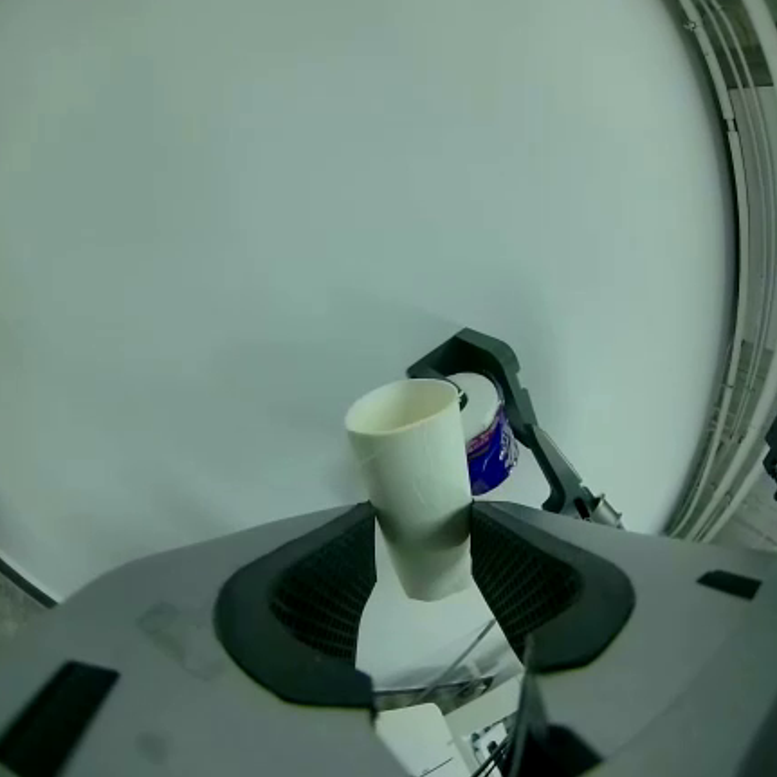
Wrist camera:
narrower than 7 centimeters, the empty tube? Yes or no? Answer: Yes.
Work out how far the empty tube is from the camera's viewpoint. Answer in centimeters. Number only. Answer: 9.7
